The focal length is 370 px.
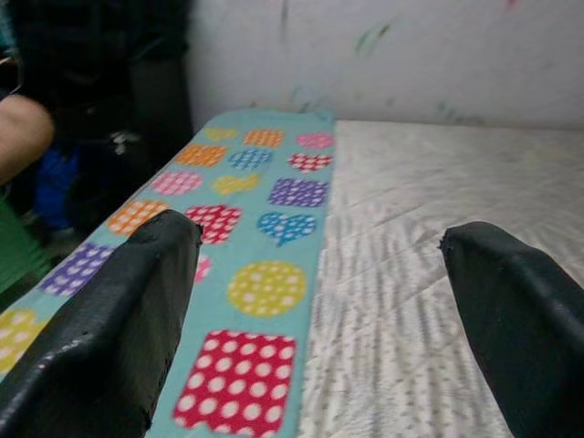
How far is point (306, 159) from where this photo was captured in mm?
1060

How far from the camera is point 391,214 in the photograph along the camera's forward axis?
0.807 metres

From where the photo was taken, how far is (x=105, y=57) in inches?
41.61

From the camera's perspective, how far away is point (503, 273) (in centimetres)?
7.6

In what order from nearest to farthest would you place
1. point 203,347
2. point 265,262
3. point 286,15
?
point 203,347 → point 265,262 → point 286,15

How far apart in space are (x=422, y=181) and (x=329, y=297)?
0.490 meters

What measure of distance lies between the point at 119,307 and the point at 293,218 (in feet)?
2.422

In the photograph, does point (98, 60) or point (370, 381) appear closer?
point (370, 381)

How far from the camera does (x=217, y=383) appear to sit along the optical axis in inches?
18.52

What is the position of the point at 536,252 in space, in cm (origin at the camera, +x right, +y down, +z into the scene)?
(5.0, 0.7, 7.7)

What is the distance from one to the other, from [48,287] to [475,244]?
70.3cm

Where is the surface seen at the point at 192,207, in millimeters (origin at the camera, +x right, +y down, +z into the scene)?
(-220, -20, 838)

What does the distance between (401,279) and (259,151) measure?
619 mm

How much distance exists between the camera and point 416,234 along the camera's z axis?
0.742 m

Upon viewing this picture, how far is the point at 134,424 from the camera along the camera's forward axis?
67mm

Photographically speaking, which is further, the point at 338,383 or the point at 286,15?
the point at 286,15

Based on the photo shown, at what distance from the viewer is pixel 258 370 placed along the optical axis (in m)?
0.484

